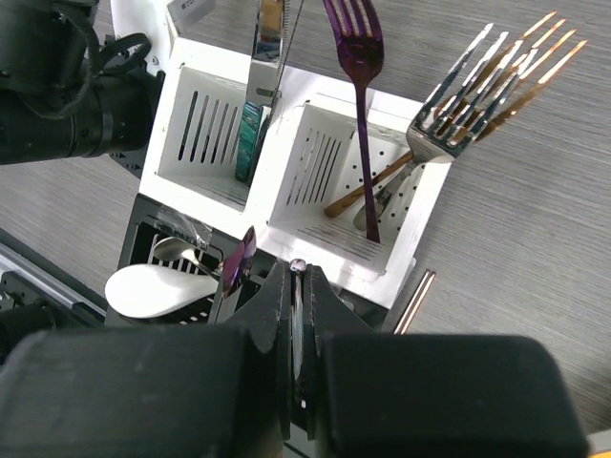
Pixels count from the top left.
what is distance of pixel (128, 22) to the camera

25.3cm

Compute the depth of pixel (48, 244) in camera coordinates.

49.1cm

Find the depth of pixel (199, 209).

24.2cm

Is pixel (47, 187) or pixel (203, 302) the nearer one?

Pixel (203, 302)

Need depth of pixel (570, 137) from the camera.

27.3cm

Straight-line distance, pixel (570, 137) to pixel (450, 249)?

11.9cm

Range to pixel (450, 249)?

30.9cm

